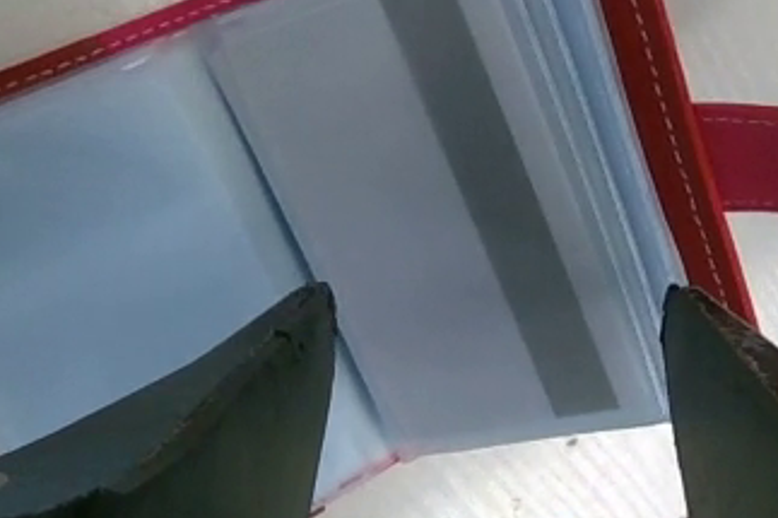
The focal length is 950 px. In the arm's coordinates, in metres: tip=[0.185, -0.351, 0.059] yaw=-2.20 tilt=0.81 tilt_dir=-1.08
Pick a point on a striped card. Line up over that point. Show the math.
Striped card: at (454, 205)
Spot straight below the gripper: (443, 274)
Offset right in the image: about 0.001 m
Offset up in the image: about 0.012 m
Image right, in the arm's axes = (cos(yaw), sin(yaw)) = (cos(-2.20), sin(-2.20)) = (-0.589, -0.808)
Image up, in the arm's axes = (-sin(yaw), cos(yaw)) = (0.808, -0.589)
Move = offset right * image right + offset up * image up = 0.001 * (-0.589, -0.808) + 0.012 * (0.808, -0.589) = (0.009, -0.008) m
Target = tip + move = (0.185, -0.351) + (0.009, -0.008) = (0.194, -0.359) m
Length of the move = sqrt(0.009^2 + (-0.008)^2) = 0.012 m
Already lined up (within 0.02 m)? 0.012 < 0.02, so yes
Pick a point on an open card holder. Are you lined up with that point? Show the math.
Open card holder: at (285, 160)
Spot straight below the gripper: (443, 274)
Offset right in the image: about -0.024 m
Offset up in the image: about 0.020 m
Image right, in the arm's axes = (cos(yaw), sin(yaw)) = (cos(-2.20), sin(-2.20)) = (-0.589, -0.808)
Image up, in the arm's axes = (-sin(yaw), cos(yaw)) = (0.808, -0.589)
Move = offset right * image right + offset up * image up = -0.024 * (-0.589, -0.808) + 0.020 * (0.808, -0.589) = (0.030, 0.008) m
Target = tip + move = (0.185, -0.351) + (0.030, 0.008) = (0.215, -0.343) m
Length of the move = sqrt(0.030^2 + 0.008^2) = 0.031 m
Lined up (within 0.02 m)? 0.031 >= 0.02, so no
